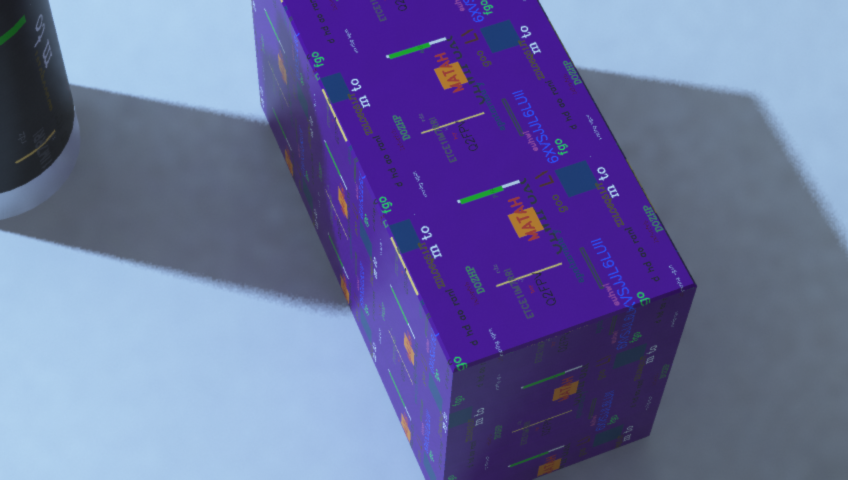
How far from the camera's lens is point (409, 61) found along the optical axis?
50.3cm

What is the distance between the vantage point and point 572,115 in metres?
0.495

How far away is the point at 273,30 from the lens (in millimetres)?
540

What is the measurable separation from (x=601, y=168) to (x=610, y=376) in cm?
5.9

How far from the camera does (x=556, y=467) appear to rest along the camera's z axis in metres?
0.540

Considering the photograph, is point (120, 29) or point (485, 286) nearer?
point (485, 286)

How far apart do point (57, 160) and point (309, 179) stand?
8.5cm

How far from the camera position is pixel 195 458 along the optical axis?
542mm

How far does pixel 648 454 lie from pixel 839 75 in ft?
0.538

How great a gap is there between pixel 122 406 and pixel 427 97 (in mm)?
141

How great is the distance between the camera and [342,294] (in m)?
0.573

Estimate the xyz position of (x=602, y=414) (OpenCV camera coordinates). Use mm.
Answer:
(52, 51, 519)

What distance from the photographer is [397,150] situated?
48.8 cm

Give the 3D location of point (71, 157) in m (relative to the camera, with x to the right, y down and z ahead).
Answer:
(-0.117, -0.027, 0.590)

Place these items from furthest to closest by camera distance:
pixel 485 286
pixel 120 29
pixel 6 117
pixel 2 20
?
1. pixel 120 29
2. pixel 6 117
3. pixel 2 20
4. pixel 485 286

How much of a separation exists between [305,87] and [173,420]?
0.112 meters

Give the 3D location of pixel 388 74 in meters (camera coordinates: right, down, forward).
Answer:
(-0.010, -0.046, 0.501)

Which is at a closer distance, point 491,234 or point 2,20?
point 491,234

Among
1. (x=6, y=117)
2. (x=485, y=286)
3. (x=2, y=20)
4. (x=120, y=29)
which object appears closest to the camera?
(x=485, y=286)

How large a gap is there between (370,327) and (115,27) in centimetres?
15.9

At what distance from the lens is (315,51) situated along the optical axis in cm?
50.4

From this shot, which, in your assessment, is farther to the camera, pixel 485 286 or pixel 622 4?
pixel 622 4

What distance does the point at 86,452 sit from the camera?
0.542m
